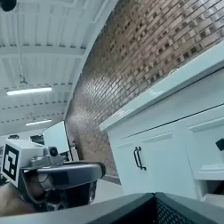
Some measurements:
The point at (179, 95) is at a depth of 0.404m.
The point at (114, 175) sits 2.253m from the camera.
Out of the point at (77, 21) and the point at (130, 137), the one further from the camera is the point at (77, 21).
By my estimate, the point at (210, 127) is 0.307m from the camera.
Of the point at (143, 19) and the point at (50, 31), the camera is farther from the point at (50, 31).
